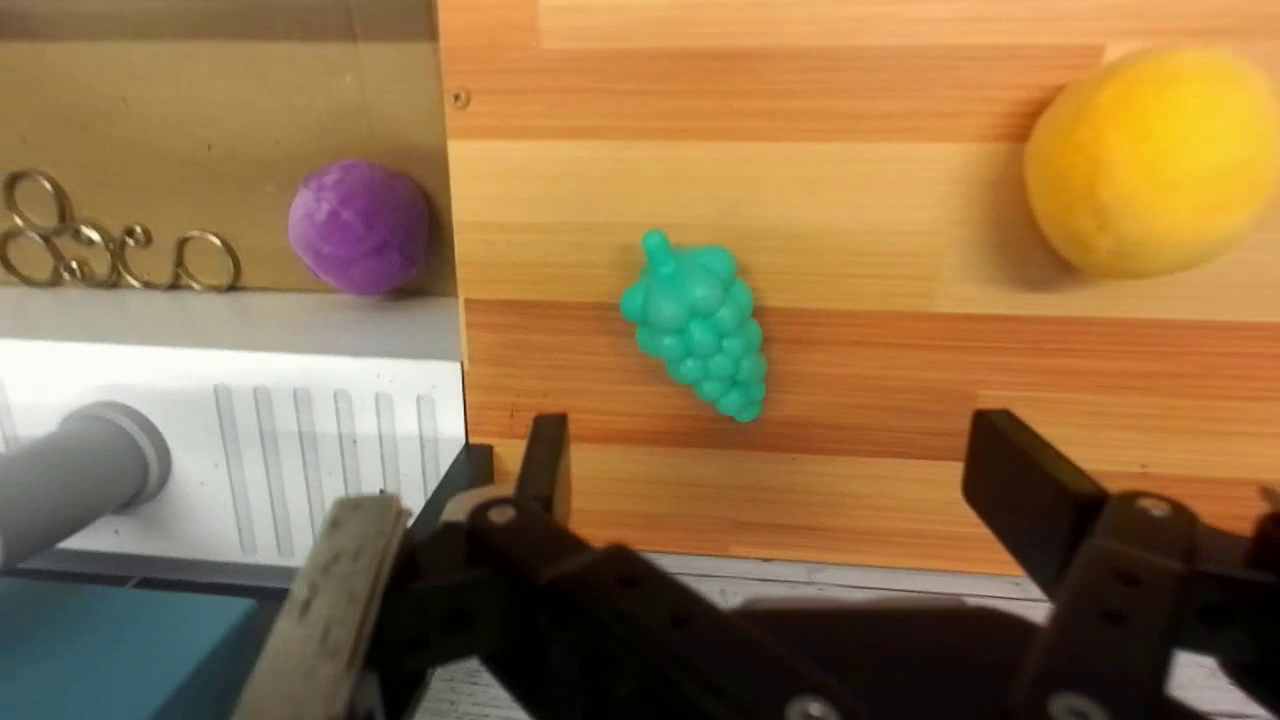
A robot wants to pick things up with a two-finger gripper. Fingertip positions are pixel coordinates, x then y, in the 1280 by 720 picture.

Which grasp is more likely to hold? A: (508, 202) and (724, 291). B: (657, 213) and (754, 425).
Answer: B

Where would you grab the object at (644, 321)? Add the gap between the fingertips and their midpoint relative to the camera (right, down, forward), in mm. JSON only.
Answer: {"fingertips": [[631, 361], [782, 285]], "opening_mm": 64, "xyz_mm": [24, -14, 275]}

